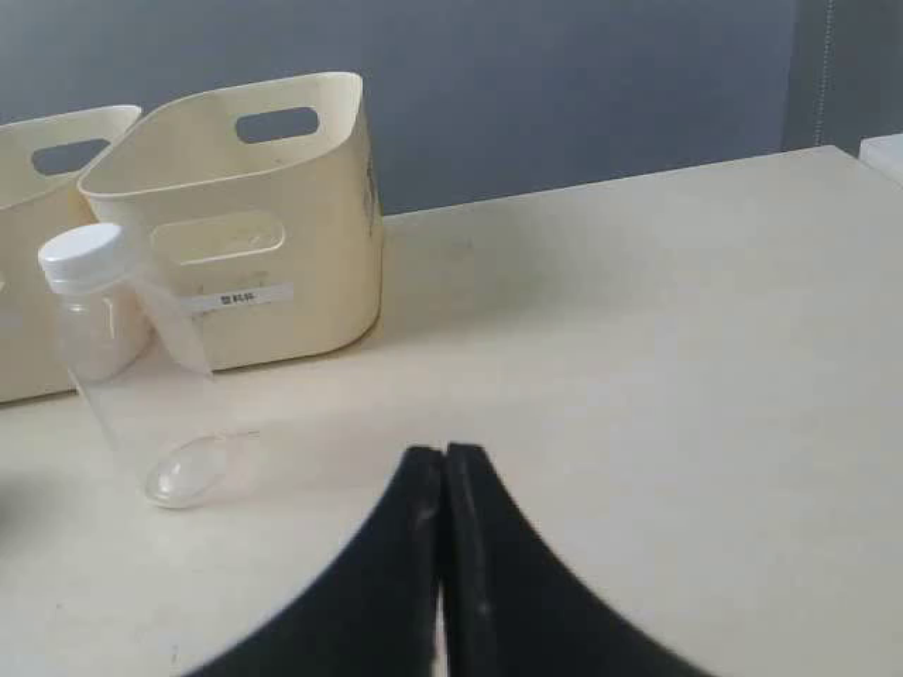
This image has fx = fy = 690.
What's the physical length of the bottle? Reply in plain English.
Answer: I'd put the bottle at 0.160 metres.
